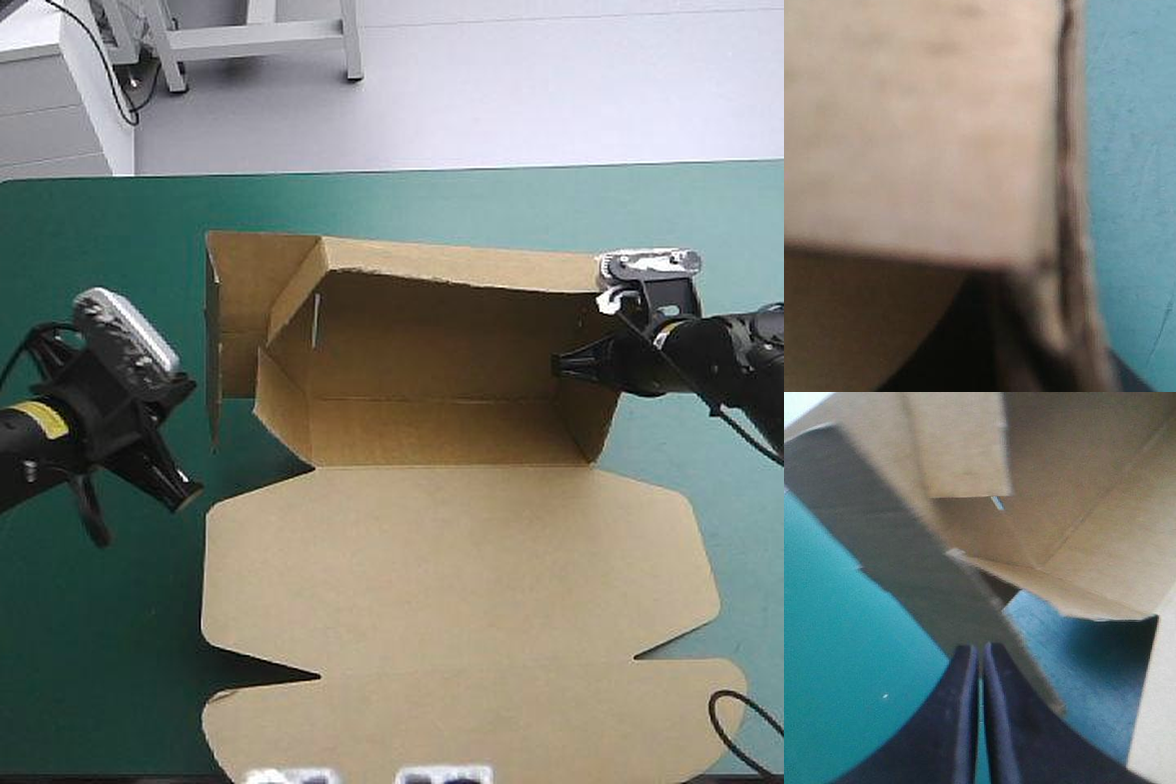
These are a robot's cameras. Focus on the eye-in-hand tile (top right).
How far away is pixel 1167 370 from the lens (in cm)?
21.4

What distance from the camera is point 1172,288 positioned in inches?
8.55

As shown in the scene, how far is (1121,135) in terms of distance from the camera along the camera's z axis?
9.06 inches

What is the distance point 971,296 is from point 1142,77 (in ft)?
0.528

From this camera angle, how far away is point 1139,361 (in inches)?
8.49

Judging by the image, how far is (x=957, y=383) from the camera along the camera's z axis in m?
0.079

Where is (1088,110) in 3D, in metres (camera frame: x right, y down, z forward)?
(0.045, -0.036, 0.234)

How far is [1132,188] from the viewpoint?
0.741 ft

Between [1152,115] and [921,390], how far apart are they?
18.1cm

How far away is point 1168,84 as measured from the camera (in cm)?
23.1

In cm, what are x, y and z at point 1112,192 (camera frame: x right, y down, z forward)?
(5.3, -0.1, 22.7)

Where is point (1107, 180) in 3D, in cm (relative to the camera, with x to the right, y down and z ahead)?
(5.2, -0.6, 22.8)

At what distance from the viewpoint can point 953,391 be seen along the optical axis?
0.077 m

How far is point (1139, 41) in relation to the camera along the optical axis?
0.236 meters
